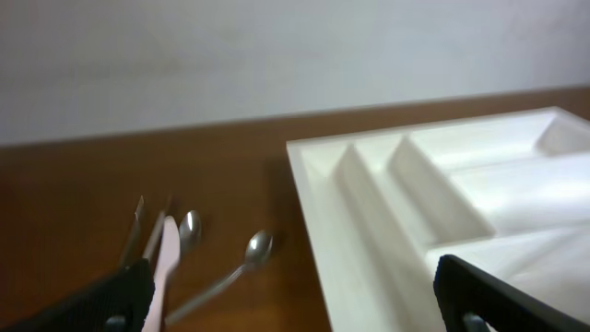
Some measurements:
Q1. How do the spot at pixel (378,109) and the spot at pixel (327,287) compare, which is closer to the camera?
A1. The spot at pixel (327,287)

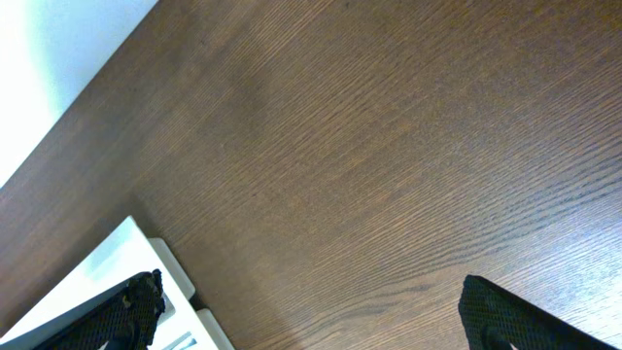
Q2. How do the spot at pixel (581,28) and the spot at pixel (174,317) compare, which is closer to the camera?
A2. The spot at pixel (581,28)

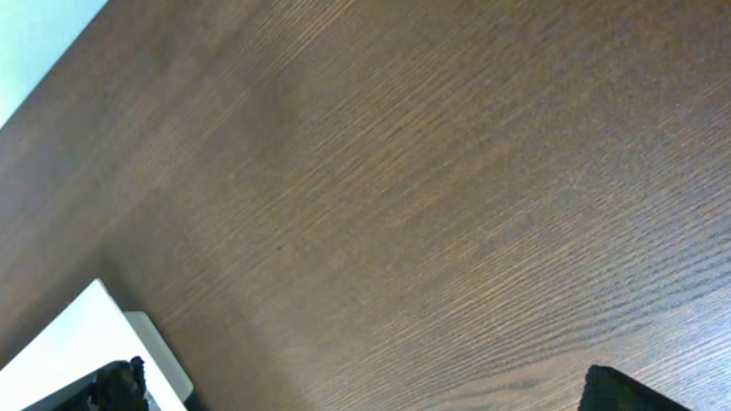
Q3. How do the spot at pixel (694,379) and the spot at pixel (320,327) compare, which is closer to the camera?
A3. The spot at pixel (694,379)

